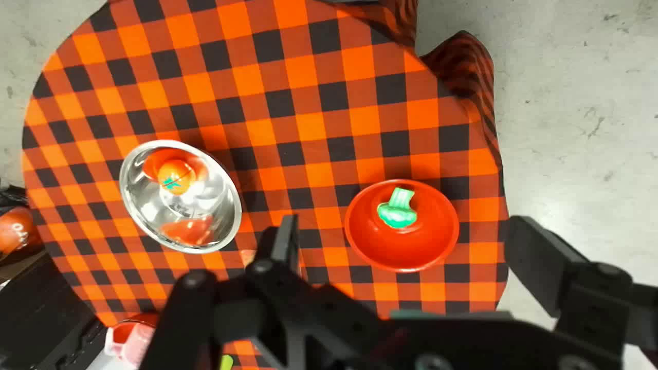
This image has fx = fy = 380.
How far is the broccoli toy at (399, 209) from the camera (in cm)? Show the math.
True span ≈ 5.6 cm
Edge pixels: (386, 224), (412, 197)
Apparent span = √((412 - 386)² + (224 - 197)²) = 37 px
Distance from the camera = focal length · true span / apparent span = 380 · 5.6 / 37 = 57.5 cm
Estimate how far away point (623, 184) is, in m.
1.282
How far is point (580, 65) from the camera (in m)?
1.134
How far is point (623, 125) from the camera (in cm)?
119.2
